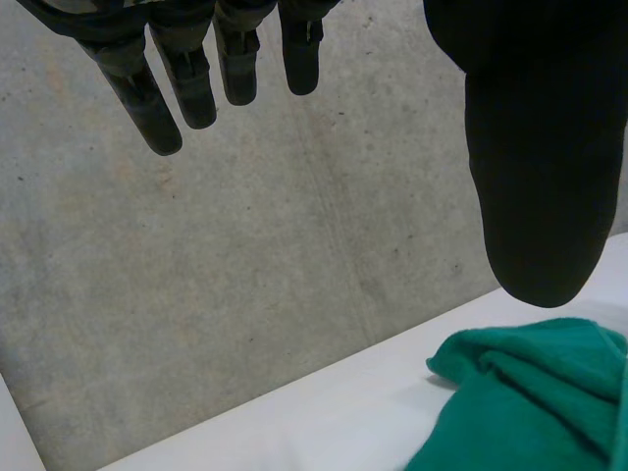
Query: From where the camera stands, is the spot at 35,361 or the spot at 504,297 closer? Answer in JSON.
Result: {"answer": "spot at 35,361"}
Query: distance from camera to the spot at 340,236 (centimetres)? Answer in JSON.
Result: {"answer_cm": 70.5}
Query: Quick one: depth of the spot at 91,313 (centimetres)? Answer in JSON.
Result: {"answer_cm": 60.7}
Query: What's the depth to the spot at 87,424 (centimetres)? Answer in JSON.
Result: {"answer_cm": 61.3}
